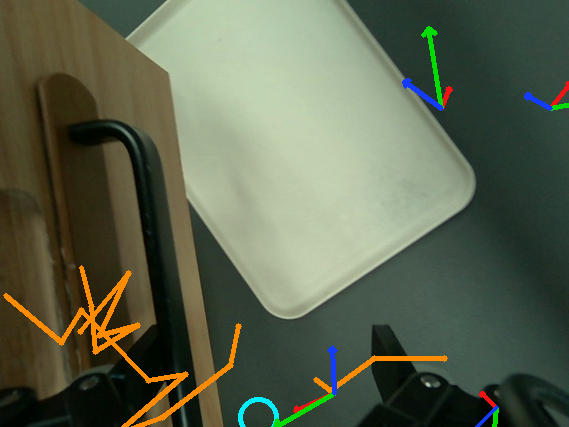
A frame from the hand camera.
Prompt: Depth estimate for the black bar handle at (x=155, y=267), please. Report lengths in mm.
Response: Approx. 131 mm.

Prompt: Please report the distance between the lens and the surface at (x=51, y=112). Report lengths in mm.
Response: Approx. 134 mm.

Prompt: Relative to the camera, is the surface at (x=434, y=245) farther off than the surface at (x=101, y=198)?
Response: Yes.

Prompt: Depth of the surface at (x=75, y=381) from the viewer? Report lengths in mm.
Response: Approx. 98 mm.

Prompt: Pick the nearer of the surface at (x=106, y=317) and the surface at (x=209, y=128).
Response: The surface at (x=106, y=317).

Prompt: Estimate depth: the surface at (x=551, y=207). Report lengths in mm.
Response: Approx. 354 mm.

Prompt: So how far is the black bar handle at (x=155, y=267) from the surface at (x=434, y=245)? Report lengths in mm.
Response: Approx. 320 mm.

